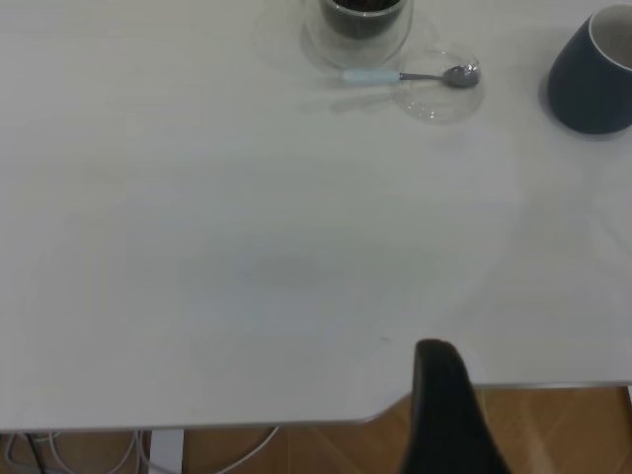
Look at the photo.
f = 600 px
i need the depth for the surface at (x=138, y=28)
Answer:
59 cm
I want to know how far the surface at (x=388, y=445) is from the camera.
Answer:
120 cm
What depth does the camera see the surface at (x=610, y=422) at?
Answer:
125 cm
What's the depth to the surface at (x=189, y=100)?
Answer:
56 cm
Is the distance from the camera to the surface at (x=283, y=459) smaller than the distance from the camera to the surface at (x=445, y=200)?
Answer:
Nope
How far does the camera sit from the surface at (x=276, y=271)?
Answer:
50 cm
If you stretched a string from the surface at (x=283, y=459) straight to the surface at (x=388, y=445), how long would it be?
Answer:
21 cm
